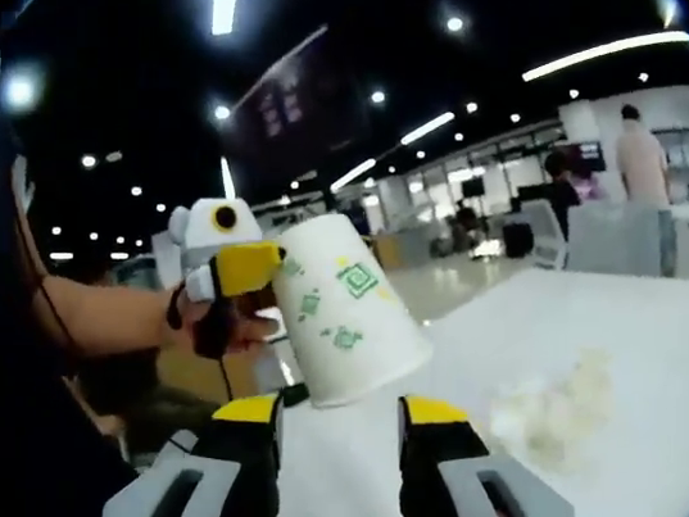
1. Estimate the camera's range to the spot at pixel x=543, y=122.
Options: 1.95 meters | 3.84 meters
3.84 meters
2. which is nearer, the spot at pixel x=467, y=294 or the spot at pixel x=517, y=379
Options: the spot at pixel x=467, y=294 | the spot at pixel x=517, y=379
the spot at pixel x=517, y=379
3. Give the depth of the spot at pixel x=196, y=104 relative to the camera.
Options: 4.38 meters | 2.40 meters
2.40 meters
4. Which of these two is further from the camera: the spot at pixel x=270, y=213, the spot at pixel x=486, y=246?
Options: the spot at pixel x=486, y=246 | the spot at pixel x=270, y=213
the spot at pixel x=270, y=213
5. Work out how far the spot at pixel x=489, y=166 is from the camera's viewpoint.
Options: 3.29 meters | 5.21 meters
5.21 meters
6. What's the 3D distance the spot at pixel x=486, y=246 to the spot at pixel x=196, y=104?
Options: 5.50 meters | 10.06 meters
5.50 meters
